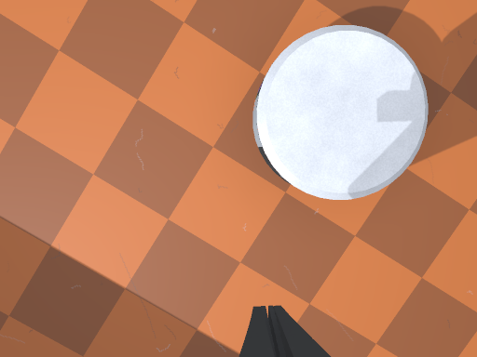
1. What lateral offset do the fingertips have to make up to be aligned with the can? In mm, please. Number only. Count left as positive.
-40
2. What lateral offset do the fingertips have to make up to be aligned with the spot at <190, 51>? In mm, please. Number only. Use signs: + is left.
+36
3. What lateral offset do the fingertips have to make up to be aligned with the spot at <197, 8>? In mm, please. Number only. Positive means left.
+31
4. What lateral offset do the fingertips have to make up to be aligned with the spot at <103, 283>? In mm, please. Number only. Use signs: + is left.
+90
